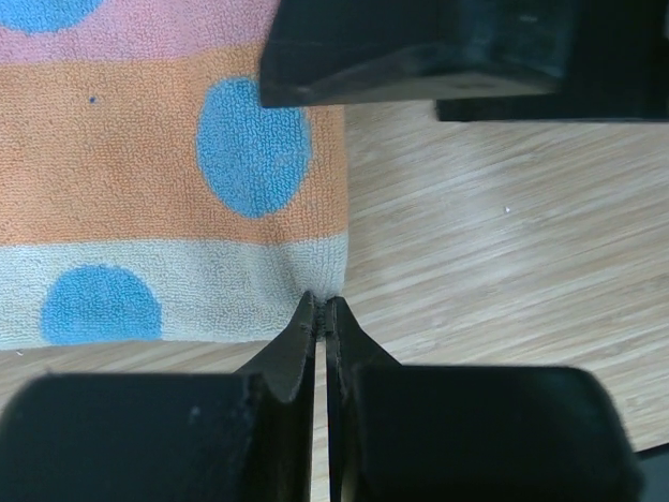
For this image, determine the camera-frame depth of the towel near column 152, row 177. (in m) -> 0.155
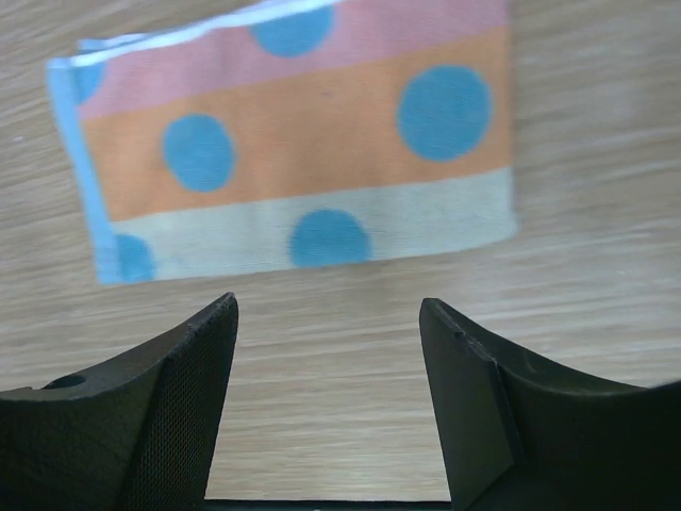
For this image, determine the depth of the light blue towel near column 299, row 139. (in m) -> 0.239
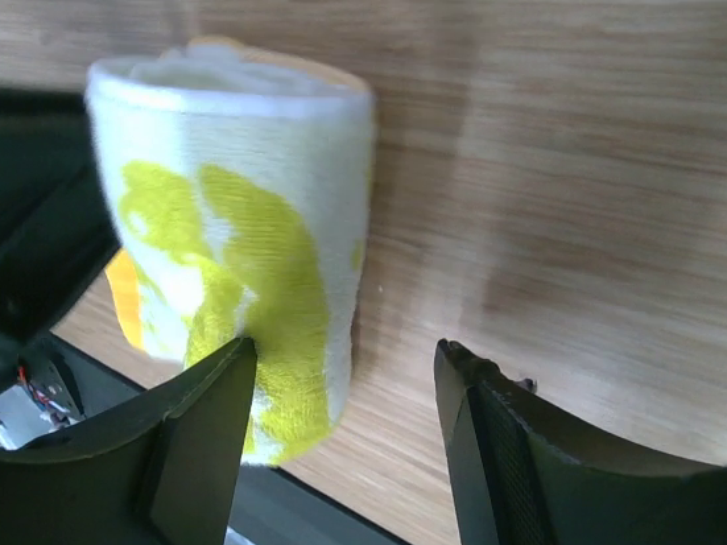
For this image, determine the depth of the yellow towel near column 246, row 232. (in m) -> 0.122
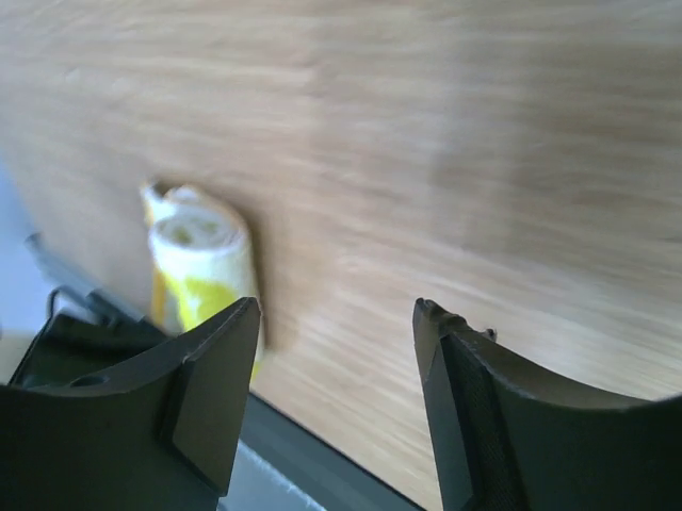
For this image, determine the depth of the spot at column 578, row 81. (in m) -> 0.116
